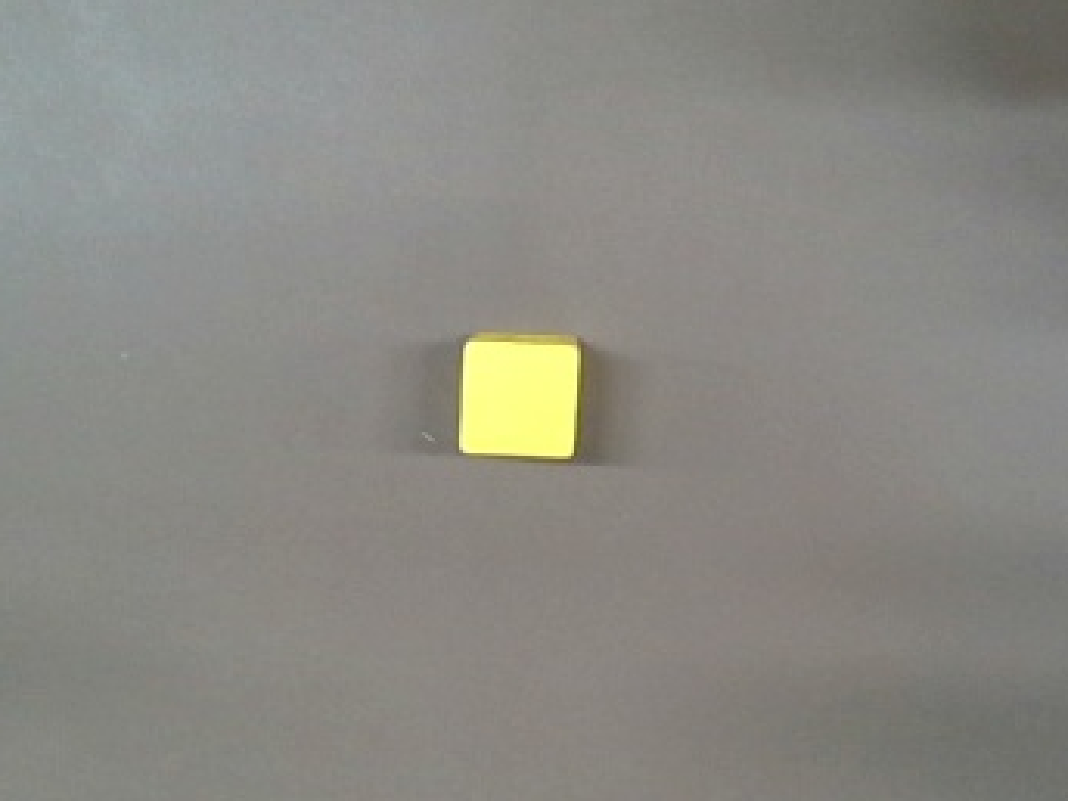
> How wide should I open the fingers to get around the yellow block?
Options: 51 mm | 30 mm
51 mm
